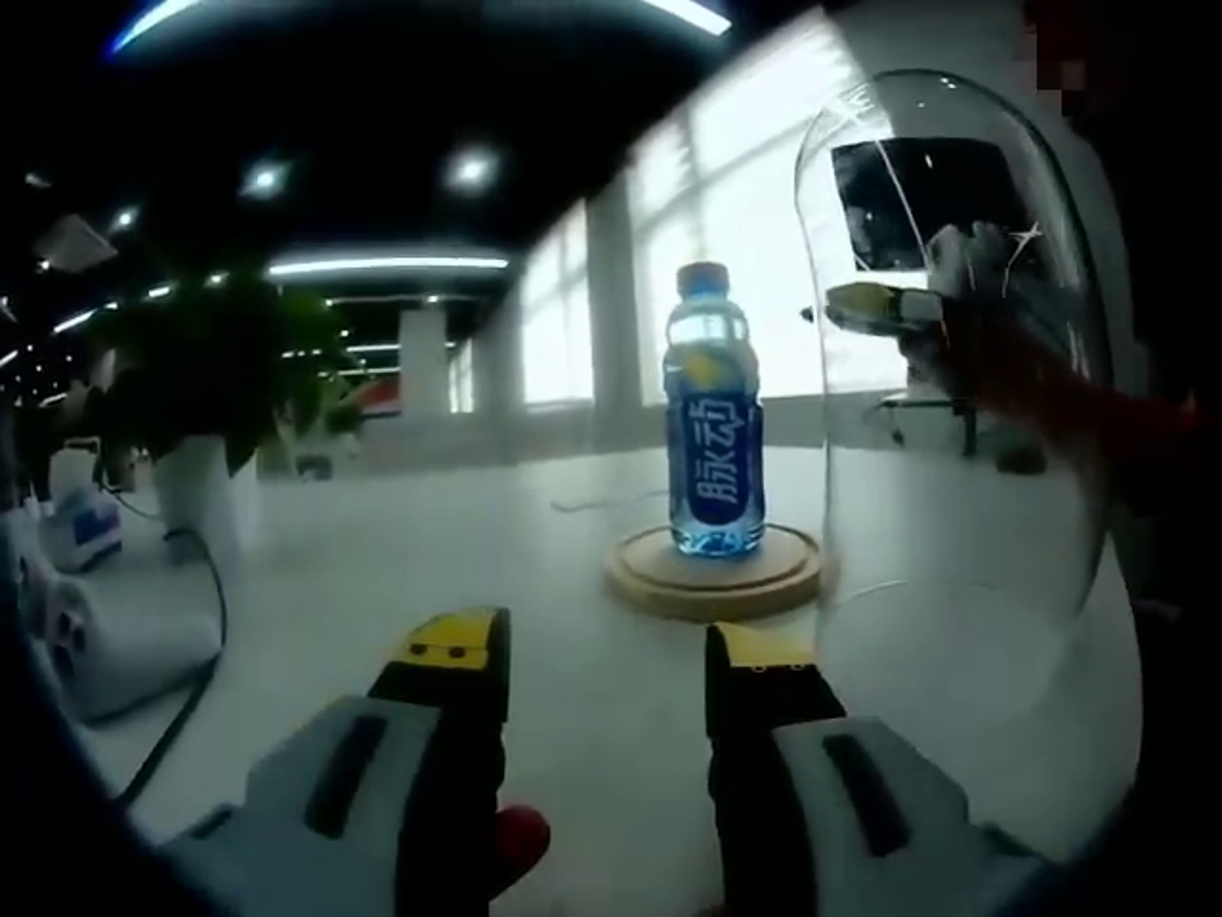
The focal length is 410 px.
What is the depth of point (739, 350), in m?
0.256
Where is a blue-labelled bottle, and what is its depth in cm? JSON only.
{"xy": [711, 367], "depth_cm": 25.6}
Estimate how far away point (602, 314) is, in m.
3.035
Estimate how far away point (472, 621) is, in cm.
9.6
